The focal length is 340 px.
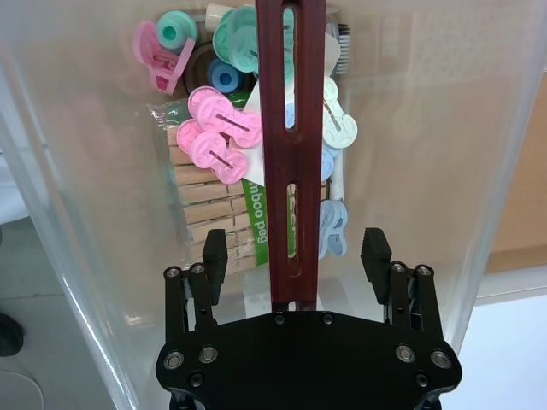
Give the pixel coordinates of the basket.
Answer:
(68, 223)

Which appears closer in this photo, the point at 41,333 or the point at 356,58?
the point at 356,58

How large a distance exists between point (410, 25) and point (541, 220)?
265 mm

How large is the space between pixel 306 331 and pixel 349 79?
20.5 cm

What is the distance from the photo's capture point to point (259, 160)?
241 mm

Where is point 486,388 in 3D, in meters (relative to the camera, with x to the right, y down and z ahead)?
(0.270, 0.230, 0.417)

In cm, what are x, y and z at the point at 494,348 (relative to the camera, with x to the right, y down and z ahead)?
(25.8, 16.5, 38.5)

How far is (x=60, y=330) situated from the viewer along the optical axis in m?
0.983

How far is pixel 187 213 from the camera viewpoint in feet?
0.840

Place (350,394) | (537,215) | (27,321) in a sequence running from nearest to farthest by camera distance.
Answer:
(350,394) < (537,215) < (27,321)

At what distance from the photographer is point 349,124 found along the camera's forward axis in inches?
9.12

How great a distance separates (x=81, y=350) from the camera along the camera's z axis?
1023mm

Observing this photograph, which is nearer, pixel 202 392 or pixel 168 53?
pixel 202 392

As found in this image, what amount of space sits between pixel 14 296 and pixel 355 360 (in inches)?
43.88

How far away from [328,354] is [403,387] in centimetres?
2.4

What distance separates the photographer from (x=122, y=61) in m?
0.223

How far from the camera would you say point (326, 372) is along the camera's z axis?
0.104m

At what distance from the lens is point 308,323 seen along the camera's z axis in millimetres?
121
